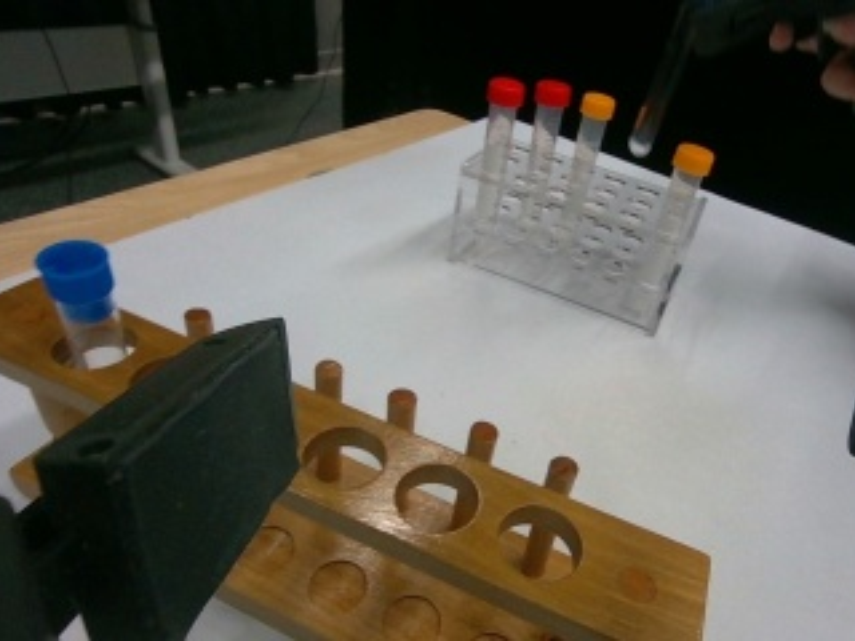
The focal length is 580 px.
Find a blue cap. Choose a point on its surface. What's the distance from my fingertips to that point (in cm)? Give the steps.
Where the fingertips would meet: pixel (567, 360), depth ≈ 11.4 cm
Blue cap: pixel (70, 263), depth ≈ 15.9 cm
Forward = object depth − fingertip depth = 15.9 − 11.4 = 4.5 cm
Right of the fingertips ≈ -13.3 cm
Down from the fingertips ≈ -2.4 cm
Total distance = √(forward² + right² + down²) = √(4.5² + (-13.3)² + (-2.4)²) = 14.2 cm
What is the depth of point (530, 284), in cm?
40.5
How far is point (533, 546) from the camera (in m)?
0.207
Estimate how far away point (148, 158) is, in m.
1.691
